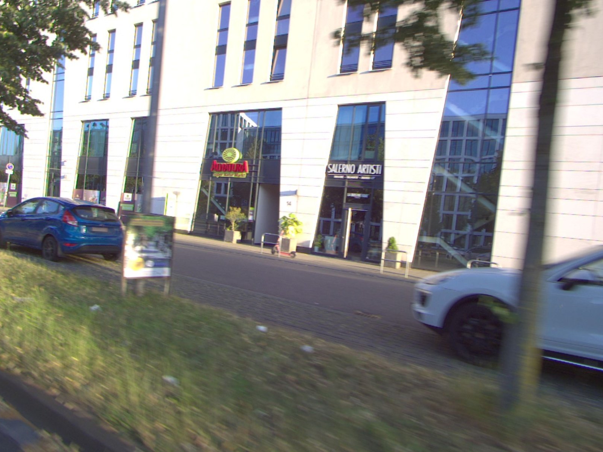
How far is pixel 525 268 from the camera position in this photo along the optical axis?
266 centimetres

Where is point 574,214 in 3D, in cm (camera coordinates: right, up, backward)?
(950, 39, -1318)

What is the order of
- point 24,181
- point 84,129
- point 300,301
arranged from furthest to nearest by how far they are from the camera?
point 24,181 → point 84,129 → point 300,301

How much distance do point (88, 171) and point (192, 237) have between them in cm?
1162

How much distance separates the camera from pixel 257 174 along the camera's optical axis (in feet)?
64.2

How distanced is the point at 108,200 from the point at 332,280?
795 inches

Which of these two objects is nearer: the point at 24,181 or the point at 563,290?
the point at 563,290

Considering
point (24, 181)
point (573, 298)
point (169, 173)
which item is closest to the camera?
point (573, 298)

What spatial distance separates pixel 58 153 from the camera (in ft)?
96.1

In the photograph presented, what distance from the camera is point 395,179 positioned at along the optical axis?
52.8 ft

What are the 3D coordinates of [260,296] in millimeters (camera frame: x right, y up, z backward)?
(-829, -1357, -7380)

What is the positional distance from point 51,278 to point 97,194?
2262 cm

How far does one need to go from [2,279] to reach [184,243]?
10.9 m

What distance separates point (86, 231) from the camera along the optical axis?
8375 mm

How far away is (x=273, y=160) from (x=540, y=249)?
17178 mm

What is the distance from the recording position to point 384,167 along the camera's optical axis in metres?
16.4

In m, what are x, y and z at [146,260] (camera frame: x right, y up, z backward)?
(-2.20, -0.47, -5.20)

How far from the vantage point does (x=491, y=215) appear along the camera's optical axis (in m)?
14.5

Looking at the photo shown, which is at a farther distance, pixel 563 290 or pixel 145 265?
pixel 145 265

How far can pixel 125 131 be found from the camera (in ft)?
80.2

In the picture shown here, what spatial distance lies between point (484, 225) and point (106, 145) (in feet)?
78.6

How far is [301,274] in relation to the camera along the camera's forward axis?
1132 centimetres

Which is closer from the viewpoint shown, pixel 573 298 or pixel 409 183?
pixel 573 298
